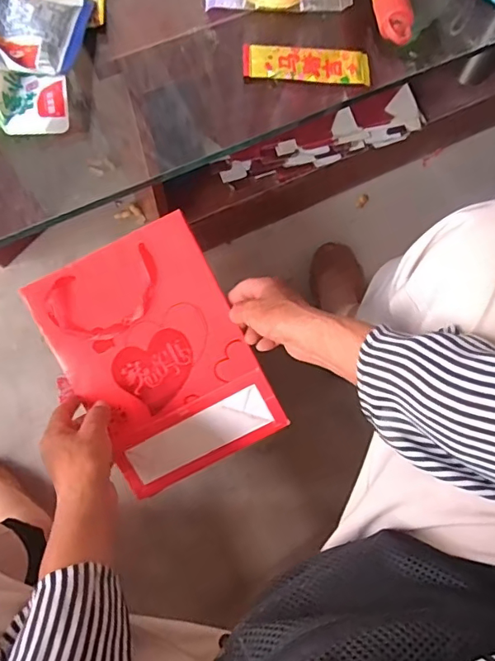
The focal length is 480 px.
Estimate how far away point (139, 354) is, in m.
0.515
